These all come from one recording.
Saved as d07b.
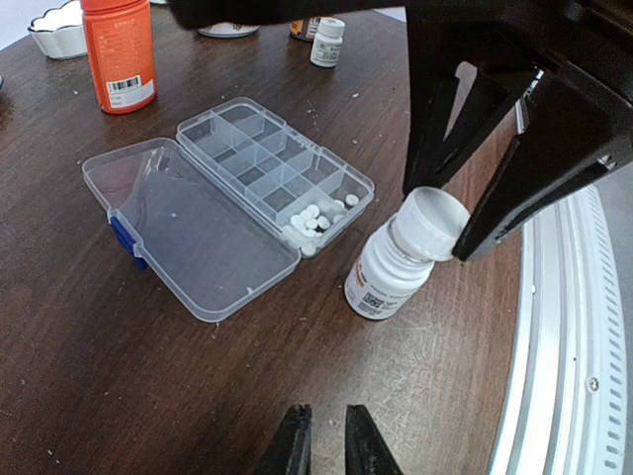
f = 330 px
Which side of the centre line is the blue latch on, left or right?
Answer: Left.
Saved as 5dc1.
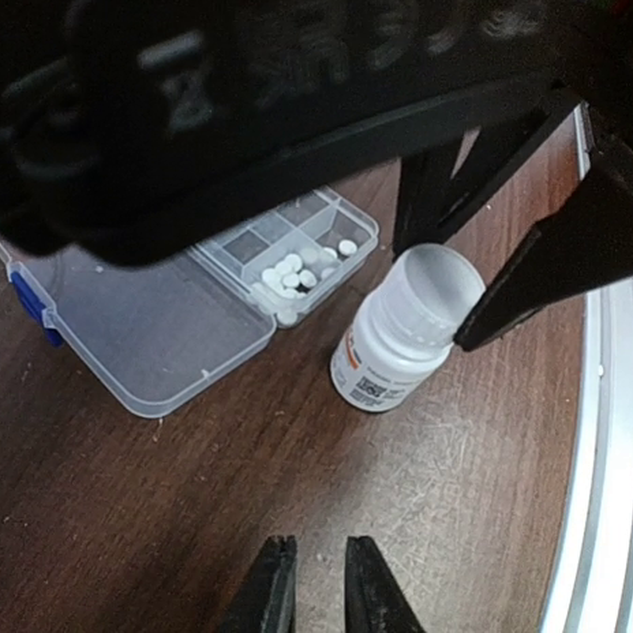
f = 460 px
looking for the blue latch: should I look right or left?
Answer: Left.
